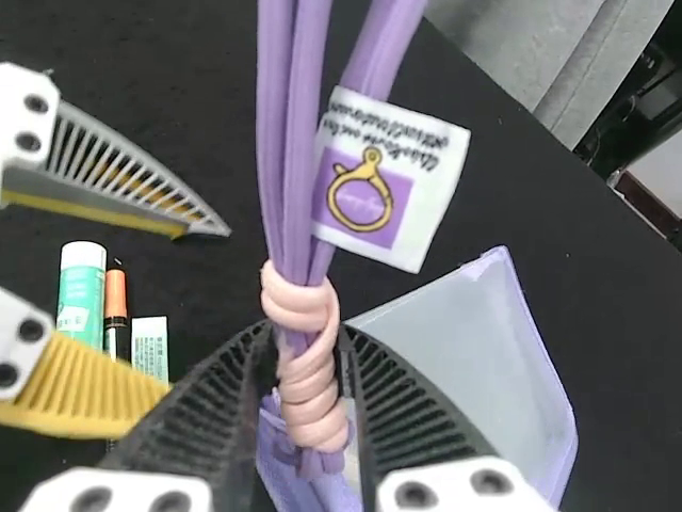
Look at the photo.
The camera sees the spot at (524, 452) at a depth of 28.0 centimeters.
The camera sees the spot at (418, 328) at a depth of 29.2 centimeters.
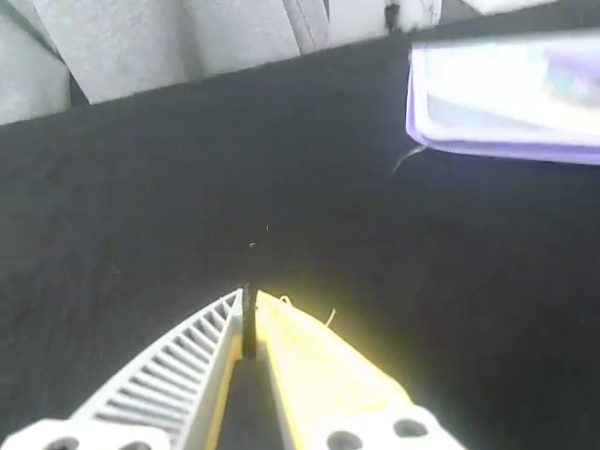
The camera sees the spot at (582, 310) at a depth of 22.1 centimeters.
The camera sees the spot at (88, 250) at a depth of 30.4 centimeters.
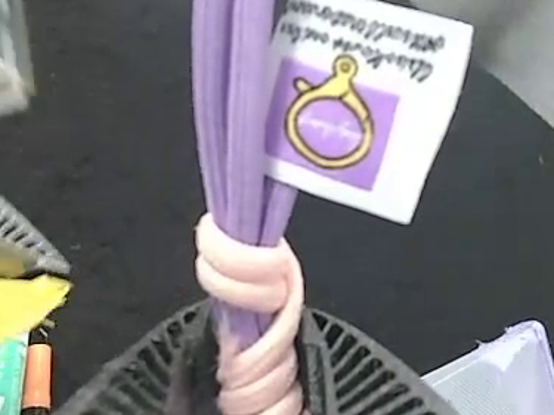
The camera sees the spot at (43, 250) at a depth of 24.5 centimeters.
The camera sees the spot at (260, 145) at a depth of 9.8 centimeters.
